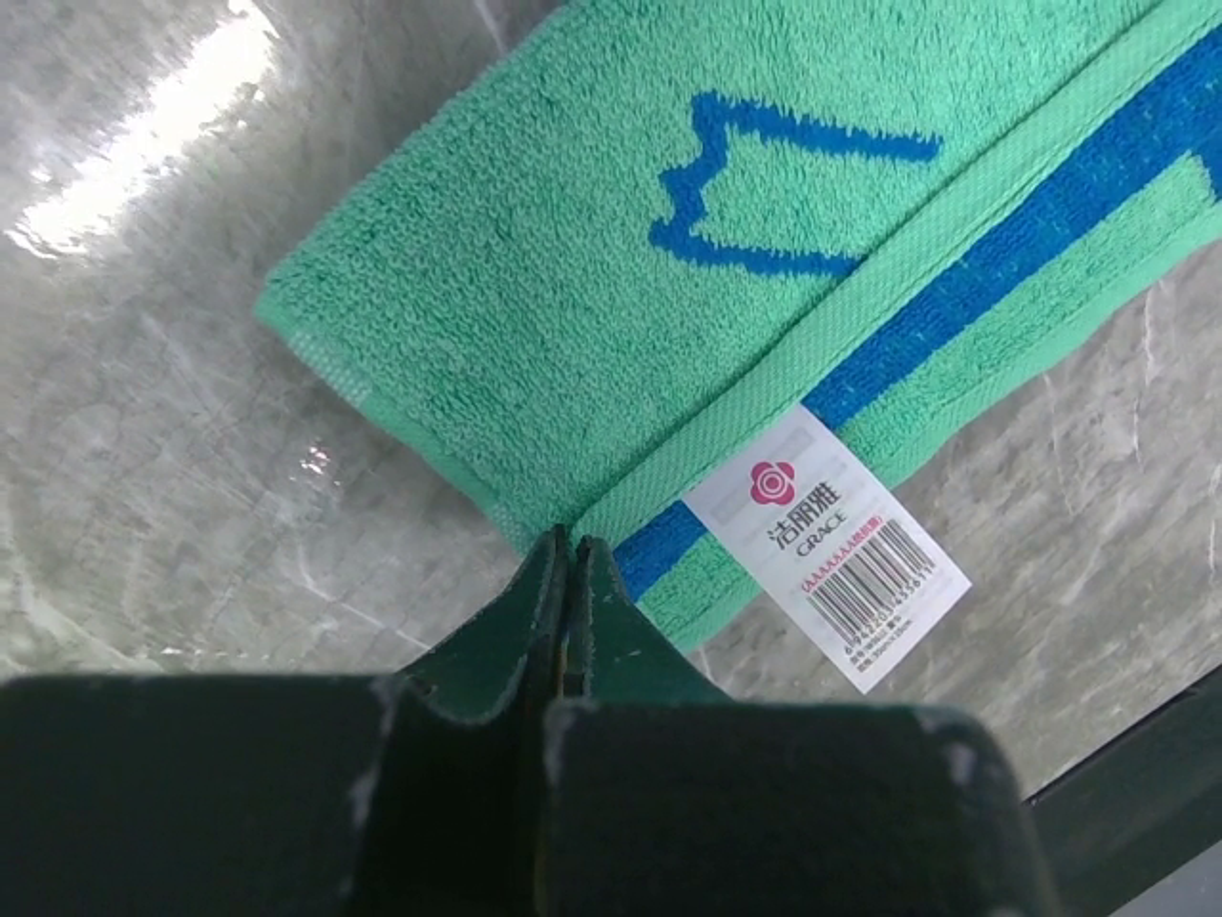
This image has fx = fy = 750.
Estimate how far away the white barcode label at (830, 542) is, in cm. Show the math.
Real size ≈ 3.2 cm
Opposite edges: (772, 597), (887, 490)
Apparent size = √((887 - 772)² + (597 - 490)²) = 157 px
Distance from the camera = focal length · real size / apparent size = 750 · 3.2 / 157 = 15.3 cm
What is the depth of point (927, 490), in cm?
18.9
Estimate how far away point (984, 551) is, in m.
0.206
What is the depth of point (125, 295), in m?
0.121
